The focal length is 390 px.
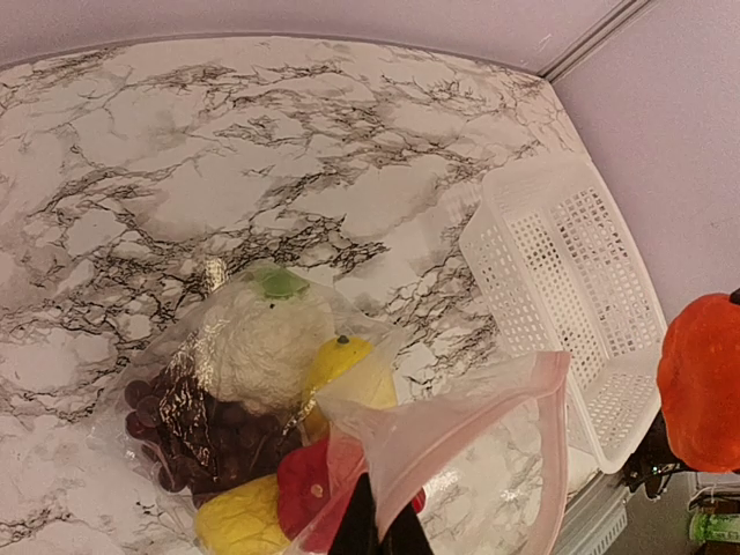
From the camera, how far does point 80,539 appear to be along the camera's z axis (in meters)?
0.205

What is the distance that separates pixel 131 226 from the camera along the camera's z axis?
29.8 centimetres

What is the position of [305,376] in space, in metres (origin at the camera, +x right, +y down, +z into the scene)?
(-0.048, 0.061, 0.255)

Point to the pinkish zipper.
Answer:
(553, 445)

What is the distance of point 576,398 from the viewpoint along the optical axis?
1.072 feet

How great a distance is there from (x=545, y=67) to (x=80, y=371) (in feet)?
3.120

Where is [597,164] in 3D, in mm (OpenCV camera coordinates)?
(474, -260, 724)

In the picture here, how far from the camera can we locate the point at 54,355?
0.789 feet

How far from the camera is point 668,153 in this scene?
0.583 meters

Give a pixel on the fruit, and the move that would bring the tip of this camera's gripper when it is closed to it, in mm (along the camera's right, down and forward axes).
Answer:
(700, 376), offset (116, -20, 12)

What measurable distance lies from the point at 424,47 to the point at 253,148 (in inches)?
14.94

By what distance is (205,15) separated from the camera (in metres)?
0.373

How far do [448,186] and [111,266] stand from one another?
386 mm

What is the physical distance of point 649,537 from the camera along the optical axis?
0.484 m

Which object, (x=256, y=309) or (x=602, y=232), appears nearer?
(x=256, y=309)

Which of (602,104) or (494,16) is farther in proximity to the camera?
(602,104)

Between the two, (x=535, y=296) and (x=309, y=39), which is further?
(x=309, y=39)

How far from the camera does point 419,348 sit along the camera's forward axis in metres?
0.390

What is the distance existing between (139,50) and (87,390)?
0.375 m
